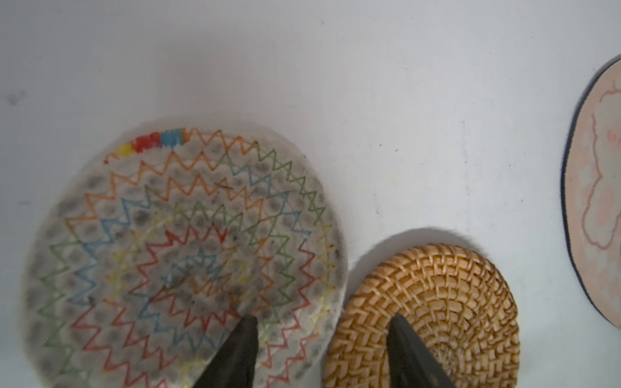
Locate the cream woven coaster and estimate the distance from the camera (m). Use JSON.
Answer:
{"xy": [184, 271], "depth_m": 0.098}

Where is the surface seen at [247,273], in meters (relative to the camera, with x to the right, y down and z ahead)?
(-0.023, 0.027, 0.104)

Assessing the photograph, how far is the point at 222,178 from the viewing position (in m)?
0.099

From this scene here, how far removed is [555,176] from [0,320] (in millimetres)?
250

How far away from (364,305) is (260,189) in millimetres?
64

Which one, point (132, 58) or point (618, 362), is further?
point (618, 362)

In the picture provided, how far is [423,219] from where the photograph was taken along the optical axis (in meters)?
0.128

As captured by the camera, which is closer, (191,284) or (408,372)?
(408,372)

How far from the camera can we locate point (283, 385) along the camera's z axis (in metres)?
0.111

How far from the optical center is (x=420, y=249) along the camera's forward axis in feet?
0.409

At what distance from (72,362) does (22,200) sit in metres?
0.051

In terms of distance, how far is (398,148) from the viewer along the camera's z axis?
123 millimetres

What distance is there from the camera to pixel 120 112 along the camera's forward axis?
9.4cm

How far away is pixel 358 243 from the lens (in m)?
0.119

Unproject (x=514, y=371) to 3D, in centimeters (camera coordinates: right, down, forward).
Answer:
(10.6, 8.5, 14.2)

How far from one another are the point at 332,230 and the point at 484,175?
0.088 m

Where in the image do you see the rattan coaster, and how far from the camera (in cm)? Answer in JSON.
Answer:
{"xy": [437, 313], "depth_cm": 12.9}

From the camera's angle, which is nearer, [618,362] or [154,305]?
[154,305]

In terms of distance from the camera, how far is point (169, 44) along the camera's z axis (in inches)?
3.80
